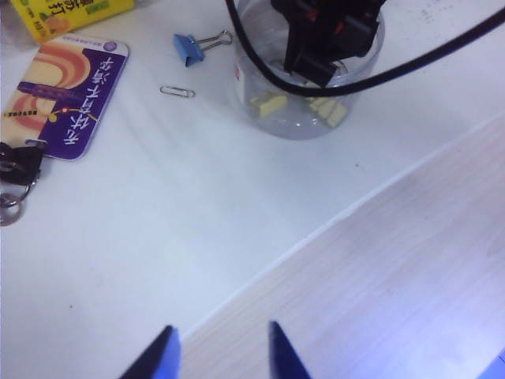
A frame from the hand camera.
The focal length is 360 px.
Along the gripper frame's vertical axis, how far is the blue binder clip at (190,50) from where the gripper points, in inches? 1.5 up
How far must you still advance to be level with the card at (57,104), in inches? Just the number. 7.9
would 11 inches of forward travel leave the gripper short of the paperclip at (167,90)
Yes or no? No.
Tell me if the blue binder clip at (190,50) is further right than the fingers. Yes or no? No.
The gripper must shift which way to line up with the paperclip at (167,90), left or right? left
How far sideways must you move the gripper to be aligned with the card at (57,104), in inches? 5.7 left
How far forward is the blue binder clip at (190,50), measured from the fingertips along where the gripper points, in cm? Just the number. 24.6
